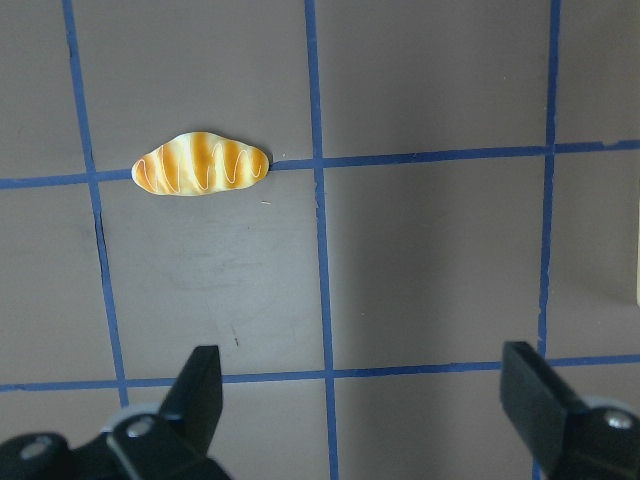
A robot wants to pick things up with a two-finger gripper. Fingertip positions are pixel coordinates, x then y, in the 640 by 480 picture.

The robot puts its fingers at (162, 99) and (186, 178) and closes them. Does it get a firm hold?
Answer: No

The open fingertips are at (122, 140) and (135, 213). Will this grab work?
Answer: No

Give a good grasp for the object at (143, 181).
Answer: [[193, 122], [210, 202]]

